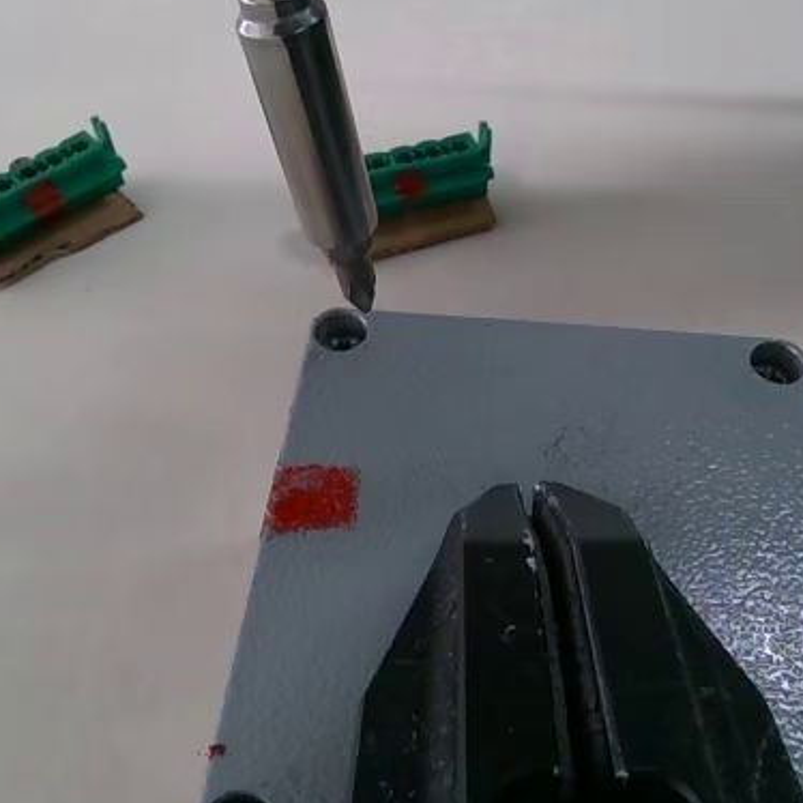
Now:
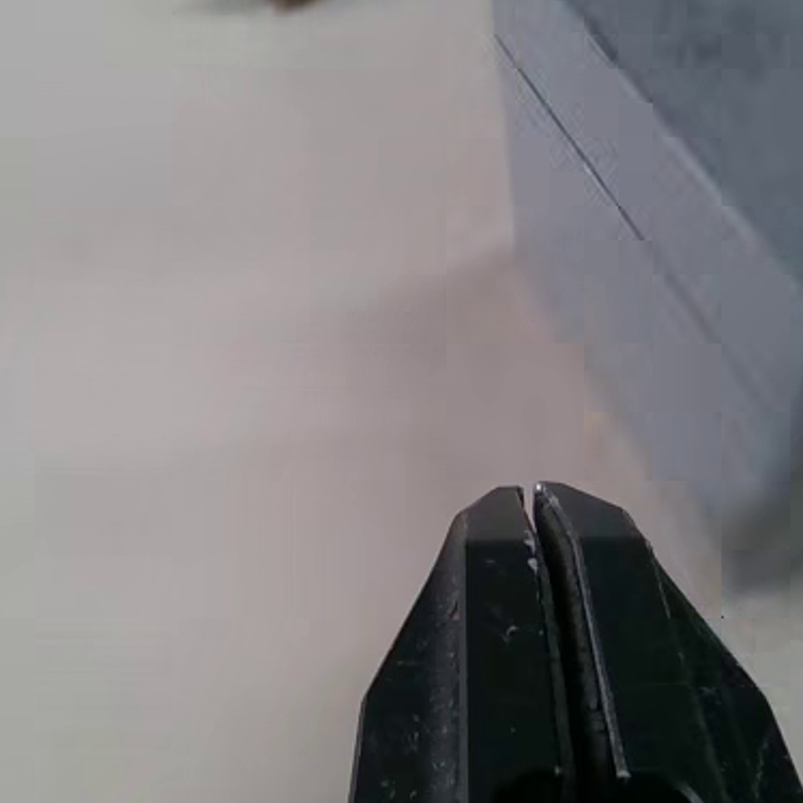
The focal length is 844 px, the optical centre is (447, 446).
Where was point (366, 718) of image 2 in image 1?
on the gripper
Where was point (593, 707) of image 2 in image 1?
on the gripper
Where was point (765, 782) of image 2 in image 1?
on the gripper
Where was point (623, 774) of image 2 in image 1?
on the gripper
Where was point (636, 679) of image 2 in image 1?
on the gripper
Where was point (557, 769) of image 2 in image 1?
on the gripper
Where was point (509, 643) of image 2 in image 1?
on the gripper
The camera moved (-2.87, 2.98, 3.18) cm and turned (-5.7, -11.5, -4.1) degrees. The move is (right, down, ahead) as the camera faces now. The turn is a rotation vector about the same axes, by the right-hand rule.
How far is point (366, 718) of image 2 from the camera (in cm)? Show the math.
In image 1: it moves with the camera, so can't triangulate
Depth: about 6.3 cm
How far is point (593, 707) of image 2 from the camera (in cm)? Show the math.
In image 1: it moves with the camera, so can't triangulate
Depth: about 6.2 cm
